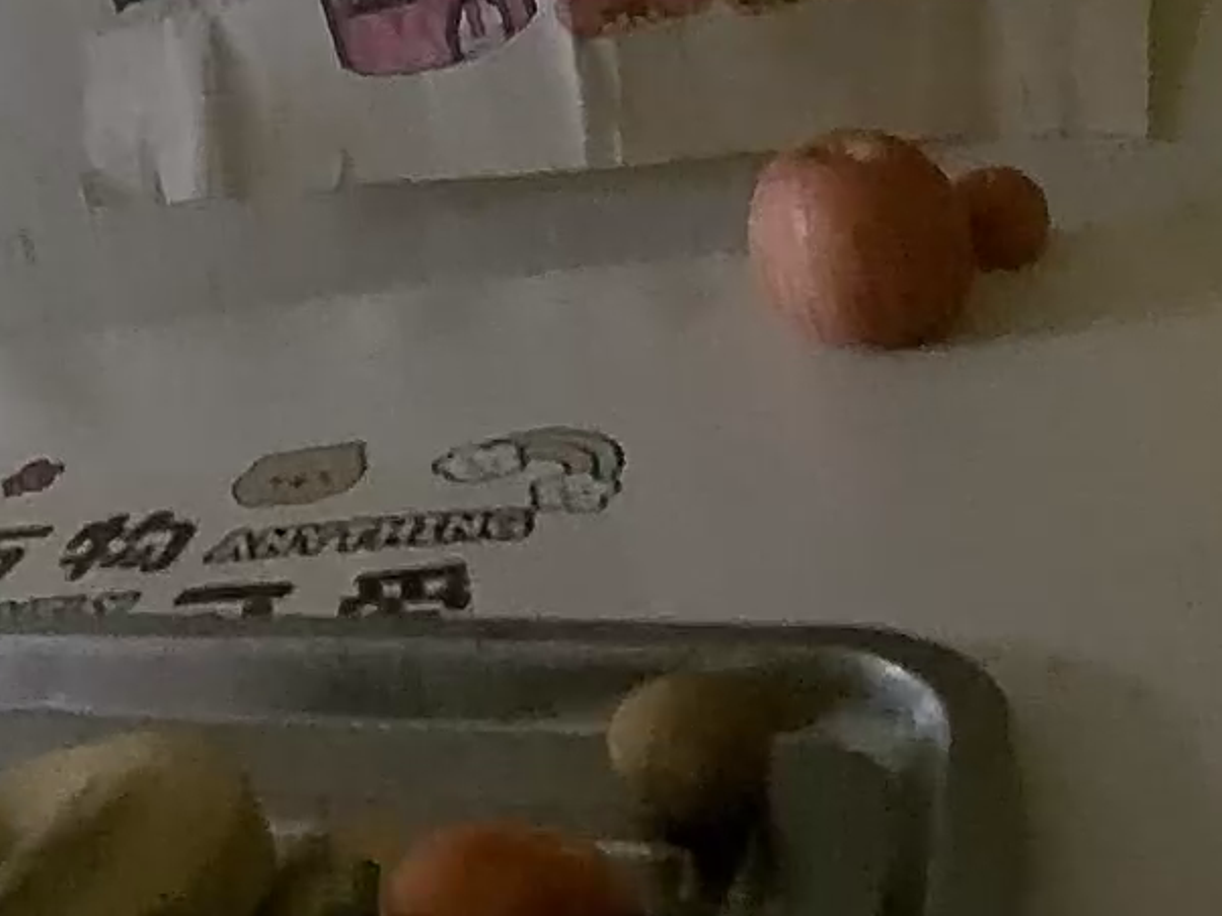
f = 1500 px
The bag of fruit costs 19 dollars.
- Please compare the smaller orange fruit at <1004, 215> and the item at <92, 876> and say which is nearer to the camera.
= item at <92, 876>
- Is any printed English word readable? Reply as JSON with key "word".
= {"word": "ANYTHING"}
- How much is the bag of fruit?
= 19 dollars
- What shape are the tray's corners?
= The tray's visible corner is rounded.
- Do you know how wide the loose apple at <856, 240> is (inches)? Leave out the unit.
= 2.5
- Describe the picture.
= A dim view of a pale printed surface with a reddish apple-like fruit and a smaller round fruit beside it, a metal tray holding more produce, and a pale object with colourful drawings at the top.
